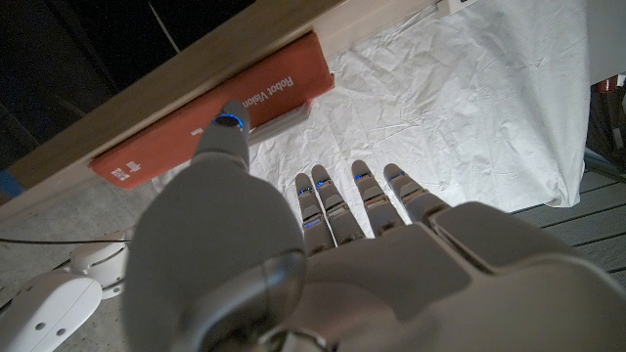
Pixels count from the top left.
(1) Range to the spot at <494, 157> in centimetres? Format: JSON
Solution: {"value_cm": 86.7}
(2) how far away is the spot at <535, 78> from the camera in this shot
Report lengths in centimetres. Format: JSON
Solution: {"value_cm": 75.0}
(3) For this image, is the camera closer to the spot at <301, 77> or not, when compared with the spot at <342, 123>? Format: JSON
Solution: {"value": true}
(4) Estimate the distance between the camera and the spot at <181, 153>. Report lengths in centimetres. Format: JSON
Solution: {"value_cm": 20.2}
